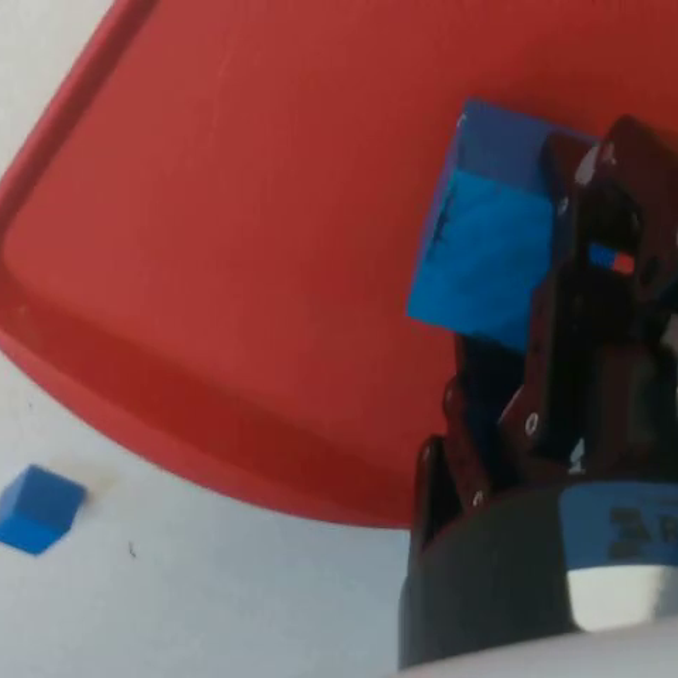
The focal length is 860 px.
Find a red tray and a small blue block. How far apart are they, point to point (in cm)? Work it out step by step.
Red tray: at (242, 212), depth ~ 31.3 cm
Small blue block: at (37, 509), depth ~ 40.9 cm
Difference in the image plane ~ 17.0 cm
Depth difference = 40.9 - 31.3 = 9.6 cm
Straight-line distance = sqrt(difference in the image plane**2 + depth difference**2) = sqrt(17.0**2 + 9.6**2) = 19.5 cm
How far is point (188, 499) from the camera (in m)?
0.444
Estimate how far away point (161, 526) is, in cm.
46.0
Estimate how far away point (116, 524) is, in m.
0.458
